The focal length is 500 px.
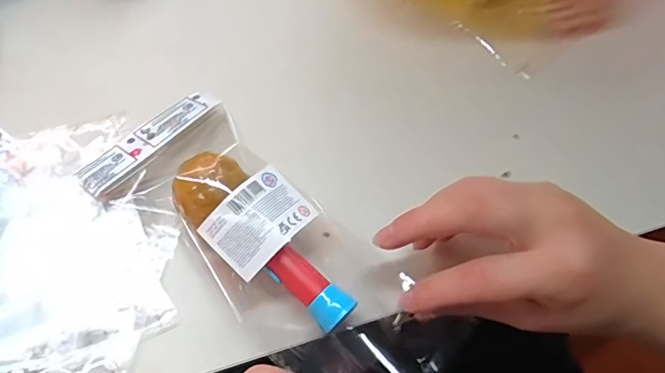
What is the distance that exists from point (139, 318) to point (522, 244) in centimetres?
20.3

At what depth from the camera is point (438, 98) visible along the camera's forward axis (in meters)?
0.406

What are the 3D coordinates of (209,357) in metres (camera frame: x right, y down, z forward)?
(-0.069, 0.096, 0.269)

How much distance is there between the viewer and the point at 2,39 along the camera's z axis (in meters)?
0.328

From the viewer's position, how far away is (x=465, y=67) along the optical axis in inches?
15.46

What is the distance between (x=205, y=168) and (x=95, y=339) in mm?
112

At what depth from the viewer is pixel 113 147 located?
0.982ft

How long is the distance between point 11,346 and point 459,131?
33.9cm

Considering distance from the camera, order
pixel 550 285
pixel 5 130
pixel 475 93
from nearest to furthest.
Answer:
pixel 550 285
pixel 5 130
pixel 475 93

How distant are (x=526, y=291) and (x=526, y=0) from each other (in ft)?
0.849

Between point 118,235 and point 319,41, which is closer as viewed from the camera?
point 118,235

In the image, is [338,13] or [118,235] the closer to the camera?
[118,235]

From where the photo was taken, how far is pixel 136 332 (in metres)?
0.265

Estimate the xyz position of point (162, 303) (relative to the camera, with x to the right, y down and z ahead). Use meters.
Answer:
(-0.097, 0.067, 0.274)

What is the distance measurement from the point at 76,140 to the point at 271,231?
14.7cm

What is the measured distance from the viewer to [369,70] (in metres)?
0.408

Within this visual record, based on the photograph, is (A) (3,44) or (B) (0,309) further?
(A) (3,44)

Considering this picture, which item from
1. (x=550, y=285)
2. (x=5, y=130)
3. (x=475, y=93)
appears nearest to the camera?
(x=550, y=285)

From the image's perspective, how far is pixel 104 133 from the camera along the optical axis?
306 mm

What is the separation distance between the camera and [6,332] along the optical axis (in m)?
0.250

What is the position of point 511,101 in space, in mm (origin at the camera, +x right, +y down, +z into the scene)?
(127, -61, 395)

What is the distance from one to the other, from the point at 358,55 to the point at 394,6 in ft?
0.143

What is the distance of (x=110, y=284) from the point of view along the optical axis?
272 millimetres
